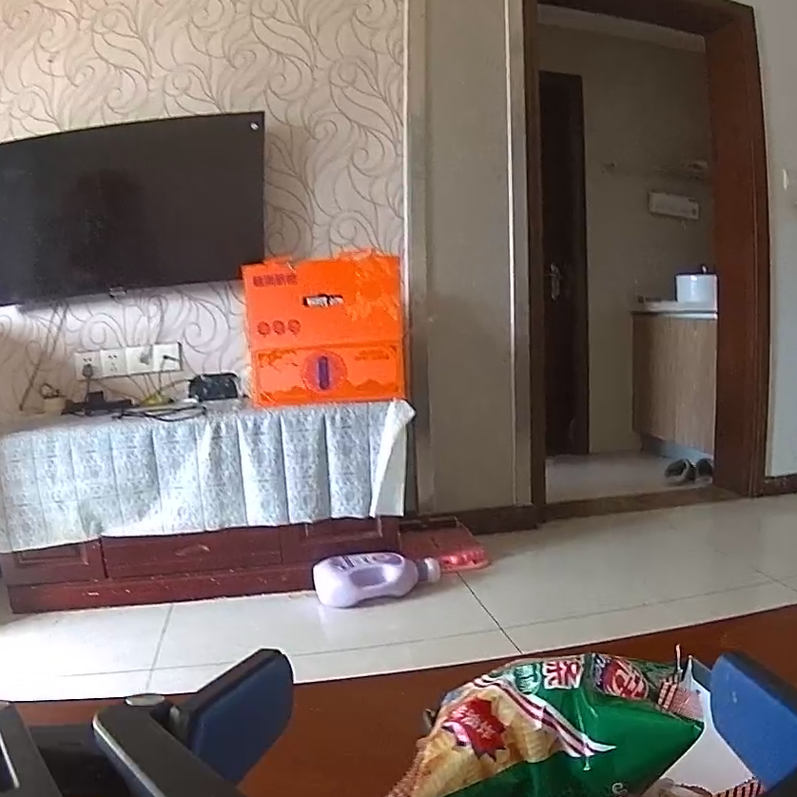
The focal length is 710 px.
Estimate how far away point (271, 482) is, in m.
1.822
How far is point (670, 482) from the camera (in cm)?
317.3
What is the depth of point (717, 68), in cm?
260.8
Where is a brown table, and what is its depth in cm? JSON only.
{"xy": [335, 735], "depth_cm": 43.2}
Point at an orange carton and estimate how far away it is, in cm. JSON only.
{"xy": [325, 331], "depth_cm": 178.1}
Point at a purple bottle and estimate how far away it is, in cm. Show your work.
Position in the image: (373, 578)
Endpoints: (314, 585), (439, 569)
Size in pixels = sqrt((439 - 314)**2 + (585 - 569)**2) = 126 px
Actual size ~ 35.1 cm
Depth = focal length * actual size / size in pixels = 710 * 35.1 / 126 = 197.8 cm
